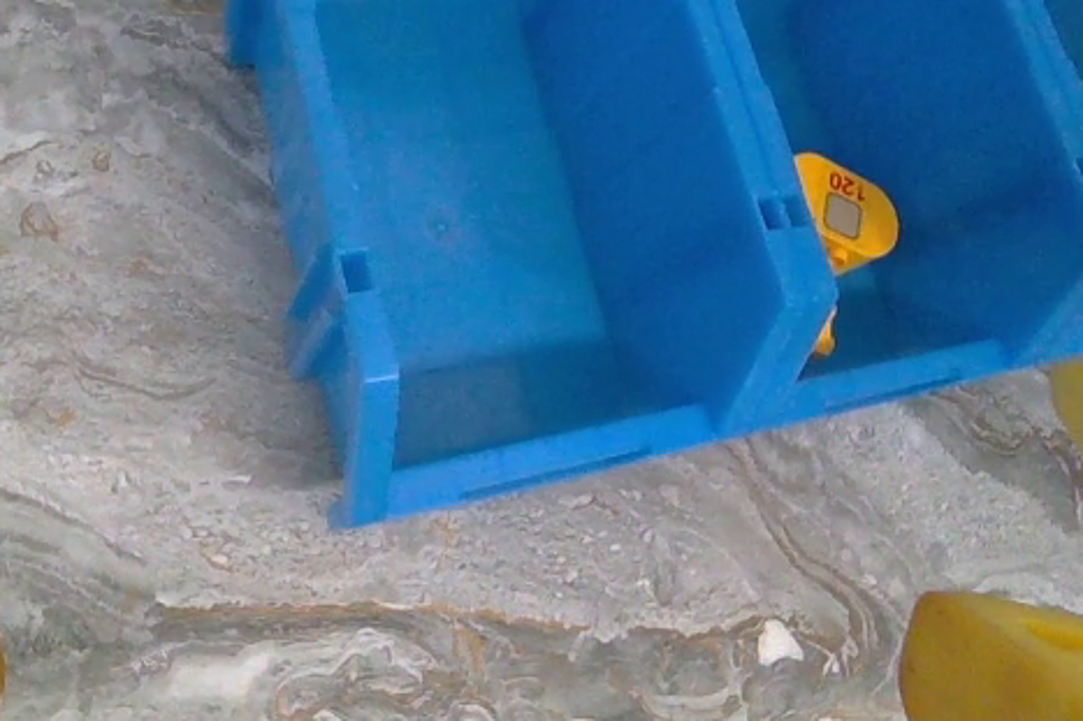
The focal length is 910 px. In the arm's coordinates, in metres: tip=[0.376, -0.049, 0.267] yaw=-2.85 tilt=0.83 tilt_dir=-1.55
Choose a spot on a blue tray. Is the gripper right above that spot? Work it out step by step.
Blue tray: at (548, 26)
Where the gripper would land: (245, 634)
Error right in the image ~ 0.114 m
Error up in the image ~ 0.259 m
Image right, in the arm's axes = (cos(yaw), sin(yaw)) = (cos(-2.85), sin(-2.85)) = (-0.958, -0.287)
Image up, in the arm's axes = (-sin(yaw), cos(yaw)) = (0.287, -0.958)
Move = error right * image right + error up * image up = 0.114 * (-0.958, -0.287) + 0.259 * (0.287, -0.958) = (-0.035, -0.281) m
Goal = tip + move = (0.376, -0.049) + (-0.035, -0.281) = (0.341, -0.330) m
Distance to move = sqrt((-0.035)**2 + (-0.281)**2) = 0.283 m
Lined up (within 0.02 m)? 0.283 >= 0.02, so no
